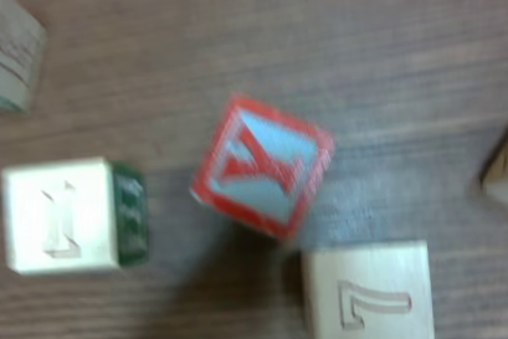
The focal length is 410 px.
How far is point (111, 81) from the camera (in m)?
0.14
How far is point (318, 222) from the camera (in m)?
0.13
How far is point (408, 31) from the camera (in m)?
0.13
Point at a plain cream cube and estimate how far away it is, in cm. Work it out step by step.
Location: (368, 280)
Endpoints: (307, 311), (432, 301)
Size in pixels = √((432 − 307)² + (311 − 301)²) = 125 px
Physical size ≈ 3.1 cm
Depth = focal length × physical size ÷ size in pixels = 410 × 3.1 ÷ 125 = 10.2 cm
